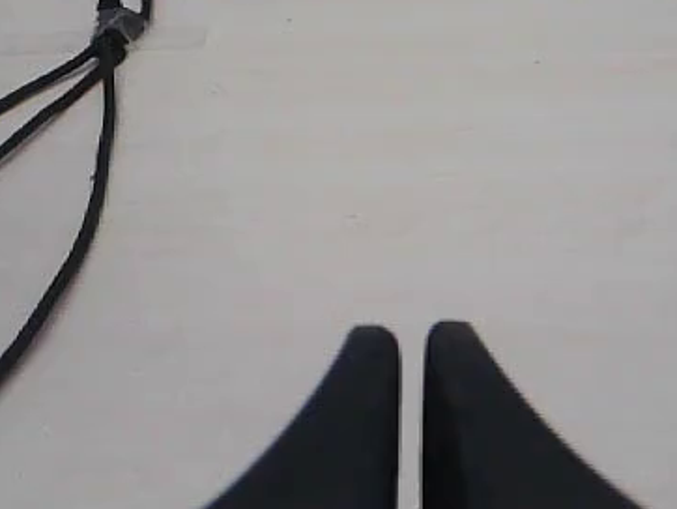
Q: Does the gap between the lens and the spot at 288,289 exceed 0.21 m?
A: Yes
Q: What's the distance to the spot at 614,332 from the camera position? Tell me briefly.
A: 0.369 m or so.
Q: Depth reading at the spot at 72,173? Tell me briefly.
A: 0.492 m from the camera.
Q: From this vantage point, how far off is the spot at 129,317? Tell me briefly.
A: Maybe 0.405 m.
